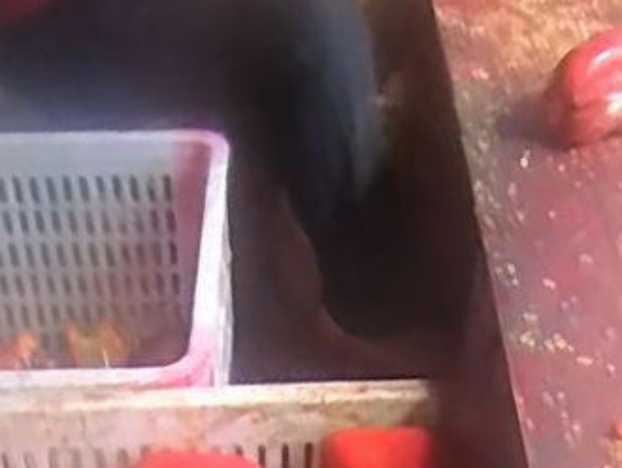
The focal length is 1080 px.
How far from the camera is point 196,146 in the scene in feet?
3.297

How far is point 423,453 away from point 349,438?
0.049 metres

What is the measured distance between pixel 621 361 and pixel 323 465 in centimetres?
20.5

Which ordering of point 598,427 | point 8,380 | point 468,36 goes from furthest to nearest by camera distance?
point 468,36
point 8,380
point 598,427

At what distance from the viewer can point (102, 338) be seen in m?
1.057

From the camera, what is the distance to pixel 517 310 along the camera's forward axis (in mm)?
707

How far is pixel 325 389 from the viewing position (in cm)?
73.0

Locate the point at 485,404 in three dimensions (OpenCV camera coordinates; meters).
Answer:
(0.125, 0.123, 0.783)

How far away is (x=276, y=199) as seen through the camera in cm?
115.9

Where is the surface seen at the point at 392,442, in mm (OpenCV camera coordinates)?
(53, 135, 700)

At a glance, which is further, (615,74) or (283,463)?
(615,74)

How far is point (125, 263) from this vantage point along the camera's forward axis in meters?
1.087

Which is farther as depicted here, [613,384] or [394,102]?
[394,102]

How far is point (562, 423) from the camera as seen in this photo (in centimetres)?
62.1

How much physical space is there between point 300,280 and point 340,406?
46.1 cm

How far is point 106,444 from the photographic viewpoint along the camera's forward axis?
0.733m

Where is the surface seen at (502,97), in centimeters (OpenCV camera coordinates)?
(16.5, -11.8, 94.6)

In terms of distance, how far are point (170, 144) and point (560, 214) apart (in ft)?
1.230

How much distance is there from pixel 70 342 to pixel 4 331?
0.136m

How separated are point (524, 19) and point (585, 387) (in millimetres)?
553

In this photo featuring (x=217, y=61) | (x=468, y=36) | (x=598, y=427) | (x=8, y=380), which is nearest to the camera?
(x=598, y=427)

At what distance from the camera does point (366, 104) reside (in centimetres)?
99.6

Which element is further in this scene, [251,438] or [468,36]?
[468,36]
